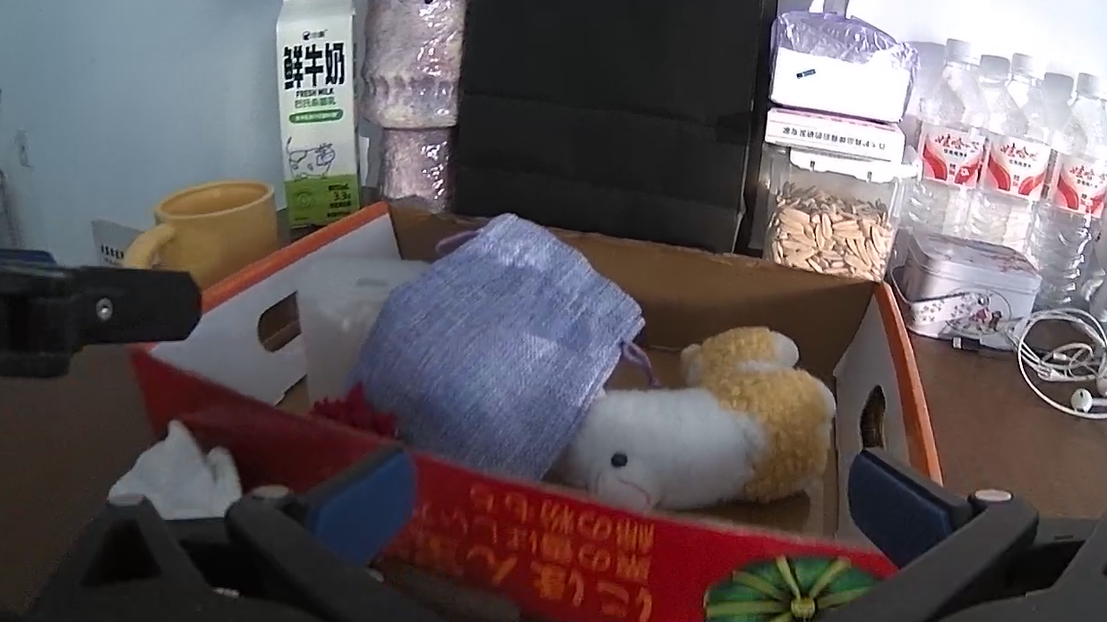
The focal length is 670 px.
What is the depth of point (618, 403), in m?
0.277
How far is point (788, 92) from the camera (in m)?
0.449
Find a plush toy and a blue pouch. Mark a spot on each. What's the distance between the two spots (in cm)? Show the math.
Plush toy: at (749, 427), depth ≈ 26.6 cm
Blue pouch: at (490, 354), depth ≈ 27.5 cm
Difference across the image ≈ 11.1 cm
Depth difference = 27.5 − 26.6 = 0.9 cm
Distance = √(difference across the image² + depth difference²) = √(11.1² + 0.9²) = 11.1 cm
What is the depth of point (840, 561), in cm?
17.7
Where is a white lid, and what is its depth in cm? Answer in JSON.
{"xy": [963, 261], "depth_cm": 46.3}
